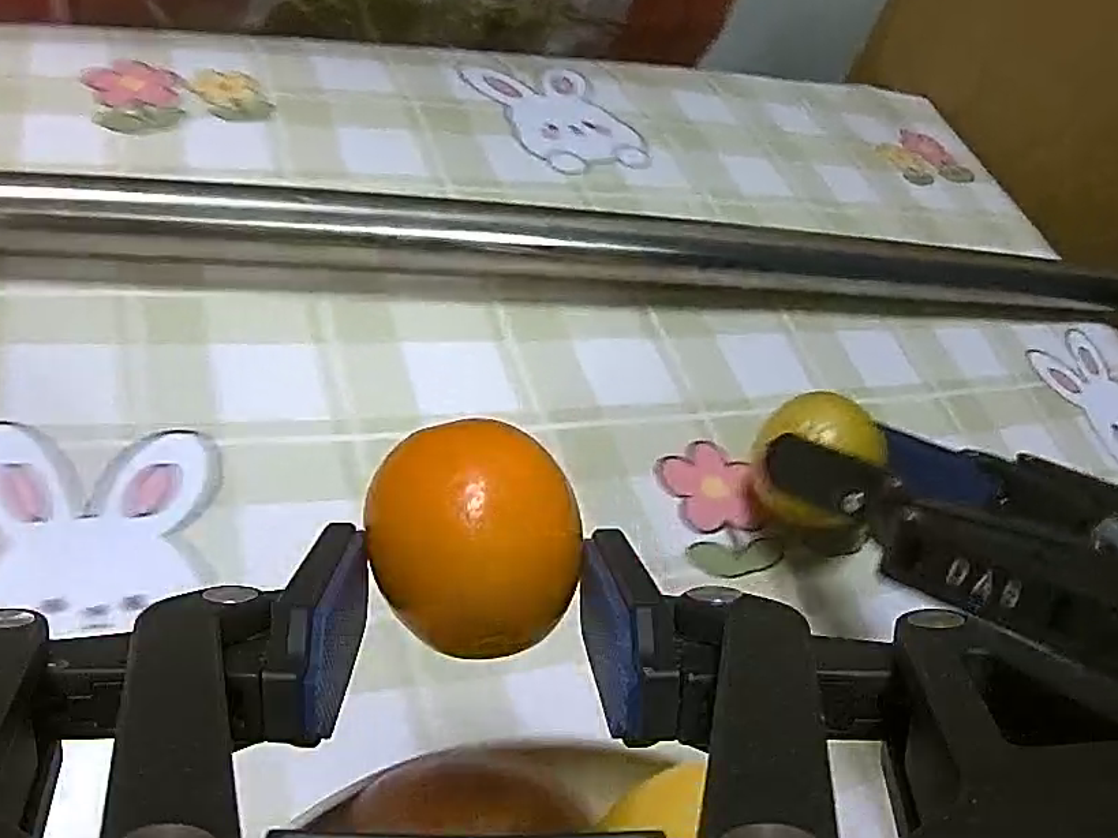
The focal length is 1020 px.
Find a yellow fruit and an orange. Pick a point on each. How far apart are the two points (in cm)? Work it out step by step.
Yellow fruit: at (817, 416), depth ≈ 31.2 cm
Orange: at (468, 508), depth ≈ 13.9 cm
Offset in the image plane ≈ 11.2 cm
Depth offset = 31.2 - 13.9 = 17.3 cm
Total distance = sqrt(offset in the image plane^2 + depth offset^2) = sqrt(11.2^2 + 17.3^2) = 20.6 cm
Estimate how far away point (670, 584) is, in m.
0.302
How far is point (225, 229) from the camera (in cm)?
32.7
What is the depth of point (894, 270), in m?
0.427
